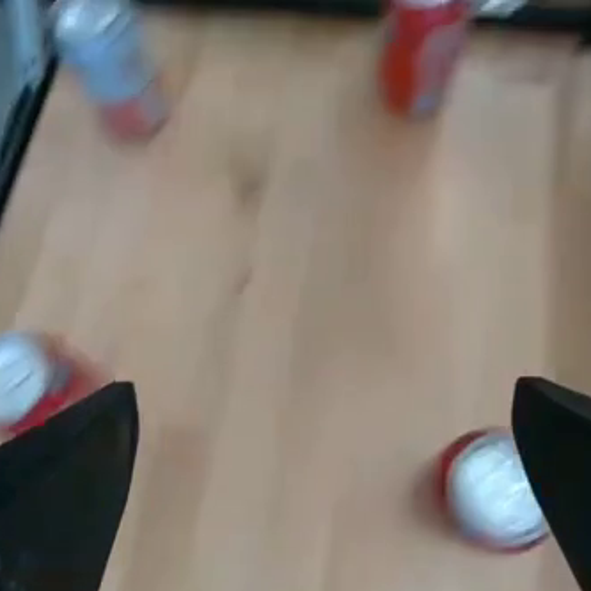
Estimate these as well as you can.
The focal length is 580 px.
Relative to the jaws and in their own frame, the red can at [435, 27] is 111 mm to the right, 109 mm up and 368 mm forward.
